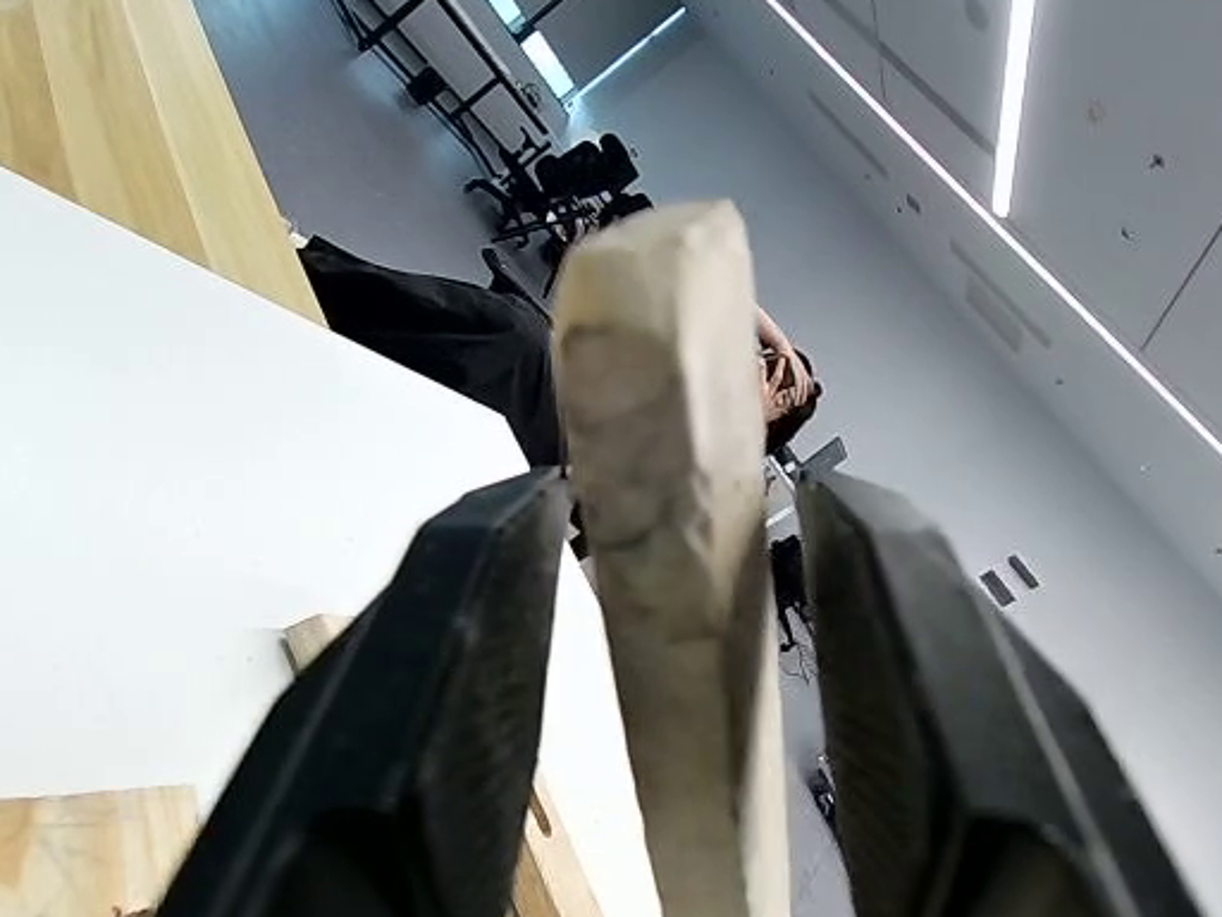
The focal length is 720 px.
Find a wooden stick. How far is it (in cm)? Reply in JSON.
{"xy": [636, 340], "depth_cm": 6.8}
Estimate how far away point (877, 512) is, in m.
0.078
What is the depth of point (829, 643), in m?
0.083
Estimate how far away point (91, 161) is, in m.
0.419
